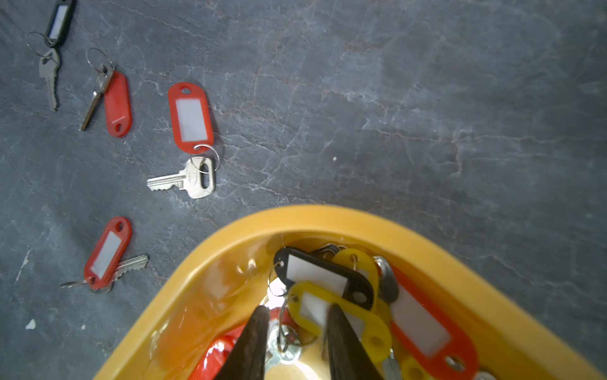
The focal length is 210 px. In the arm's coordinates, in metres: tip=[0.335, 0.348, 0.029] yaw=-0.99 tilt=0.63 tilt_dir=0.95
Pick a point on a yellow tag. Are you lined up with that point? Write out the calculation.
Yellow tag: pixel (367, 329)
Going straight down, the gripper lands at: (298, 310)
Gap right in the picture ≈ 0.030 m
Gap up in the picture ≈ -0.004 m
Picture right, in the arm's axes = (cos(yaw), sin(yaw)) = (cos(-0.99), sin(-0.99)) = (0.549, -0.836)
Picture up, in the arm's axes = (-sin(yaw), cos(yaw)) = (0.836, 0.549)
Move = gap right × picture right + gap up × picture up = 0.030 × (0.549, -0.836) + (-0.004) × (0.836, 0.549) = (0.013, -0.027) m
New position = tip + move = (0.335, 0.348) + (0.013, -0.027) = (0.348, 0.321) m
Distance to move = √(0.013² + (-0.027)²) = 0.030 m
Lined up (within 0.02 m)? 0.030 ≥ 0.02, so no
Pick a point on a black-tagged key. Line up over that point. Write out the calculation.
Black-tagged key: pixel (58, 20)
Going straight down, the gripper lands at: (298, 310)
Gap right in the picture ≈ -0.221 m
Gap up in the picture ≈ 0.196 m
Picture right, in the arm's axes = (cos(yaw), sin(yaw)) = (cos(-0.99), sin(-0.99)) = (0.549, -0.836)
Picture up, in the arm's axes = (-sin(yaw), cos(yaw)) = (0.836, 0.549)
Move = gap right × picture right + gap up × picture up = -0.221 × (0.549, -0.836) + 0.196 × (0.836, 0.549) = (0.043, 0.292) m
New position = tip + move = (0.335, 0.348) + (0.043, 0.292) = (0.378, 0.640) m
Distance to move = √(0.043² + 0.292²) = 0.295 m
Lined up before the move (within 0.02 m)? 0.295 ≥ 0.02, so no
